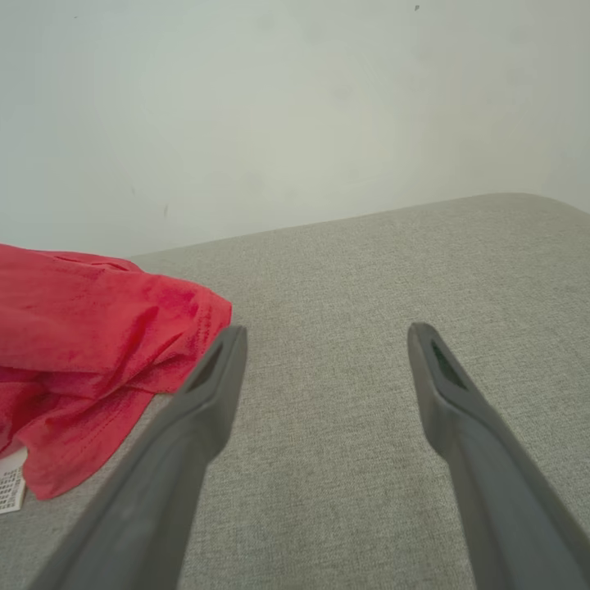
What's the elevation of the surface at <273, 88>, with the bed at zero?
0.101 m

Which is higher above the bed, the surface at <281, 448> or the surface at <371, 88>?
the surface at <371, 88>

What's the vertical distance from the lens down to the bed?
0.165 m

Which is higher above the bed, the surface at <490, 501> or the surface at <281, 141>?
the surface at <490, 501>

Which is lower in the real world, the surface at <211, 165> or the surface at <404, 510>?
the surface at <404, 510>

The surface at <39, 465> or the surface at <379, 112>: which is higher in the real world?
the surface at <379, 112>

